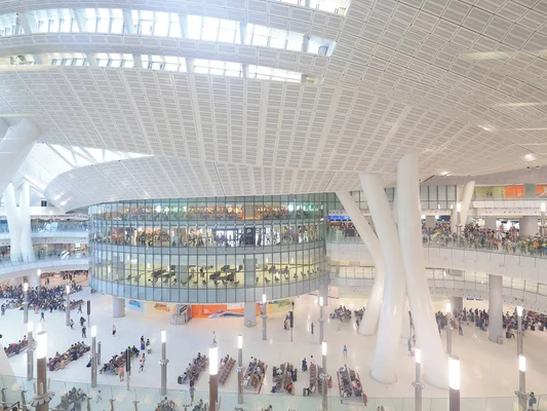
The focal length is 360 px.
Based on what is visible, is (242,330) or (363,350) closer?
(363,350)

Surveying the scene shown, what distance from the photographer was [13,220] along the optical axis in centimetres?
3956

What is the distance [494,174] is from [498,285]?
1291 centimetres

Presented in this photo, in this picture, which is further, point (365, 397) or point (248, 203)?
point (248, 203)

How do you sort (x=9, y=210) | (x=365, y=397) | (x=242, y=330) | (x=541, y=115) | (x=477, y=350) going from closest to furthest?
1. (x=541, y=115)
2. (x=365, y=397)
3. (x=477, y=350)
4. (x=242, y=330)
5. (x=9, y=210)

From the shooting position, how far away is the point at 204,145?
15.5m

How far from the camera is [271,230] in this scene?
29250 millimetres

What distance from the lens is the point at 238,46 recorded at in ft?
31.7

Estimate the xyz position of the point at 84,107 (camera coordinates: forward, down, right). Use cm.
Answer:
(1311, -355, -685)

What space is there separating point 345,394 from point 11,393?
1281 cm

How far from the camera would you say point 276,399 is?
12119 millimetres

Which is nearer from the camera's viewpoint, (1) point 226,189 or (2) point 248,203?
(1) point 226,189

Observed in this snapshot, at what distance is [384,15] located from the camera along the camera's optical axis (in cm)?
796

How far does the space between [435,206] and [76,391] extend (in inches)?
1348

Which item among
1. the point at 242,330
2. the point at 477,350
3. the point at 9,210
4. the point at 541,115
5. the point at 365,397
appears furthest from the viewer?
the point at 9,210

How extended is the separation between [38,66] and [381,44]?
10161 millimetres

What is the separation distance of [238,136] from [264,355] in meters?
14.4

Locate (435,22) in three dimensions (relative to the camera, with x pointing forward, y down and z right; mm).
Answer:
(7876, -3952, 3496)

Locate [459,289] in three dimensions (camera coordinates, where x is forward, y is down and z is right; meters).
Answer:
(28.27, 6.47, 14.37)

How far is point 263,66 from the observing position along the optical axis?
35.5ft

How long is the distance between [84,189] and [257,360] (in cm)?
1845

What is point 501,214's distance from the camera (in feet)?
115

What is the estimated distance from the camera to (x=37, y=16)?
977cm
